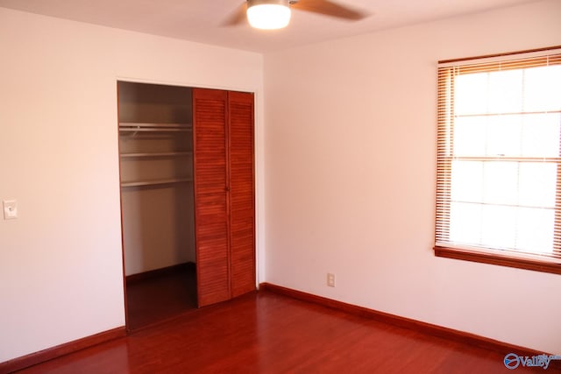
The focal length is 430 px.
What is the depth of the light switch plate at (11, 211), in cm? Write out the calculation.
Edge pixels: (10, 200), (10, 219)
Real size ~ 13.1 cm
Apparent size = 219 - 200 = 19 px
Distance = focal length * real size / apparent size = 430 * 13.1 / 19 = 296.5 cm
